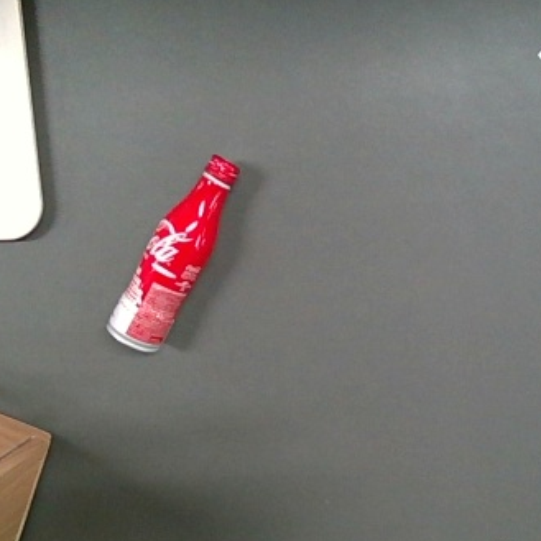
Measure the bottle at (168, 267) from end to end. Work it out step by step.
Real span ≈ 18.4 cm
Edges: (128, 344), (226, 161)
Span in the image = √((226 - 128)² + (344 - 161)²) = 208 px
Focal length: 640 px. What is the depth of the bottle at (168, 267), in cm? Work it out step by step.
Depth = focal length · real span / span in the image = 640 · 18.4 / 208 = 56.6 cm
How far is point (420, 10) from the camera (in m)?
0.556
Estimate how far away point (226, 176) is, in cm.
55.4
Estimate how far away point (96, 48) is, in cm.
56.6
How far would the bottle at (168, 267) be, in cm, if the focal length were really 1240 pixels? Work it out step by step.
Depth = focal length · real span / span in the image = 1240 · 18.4 / 208 = 109.7 cm
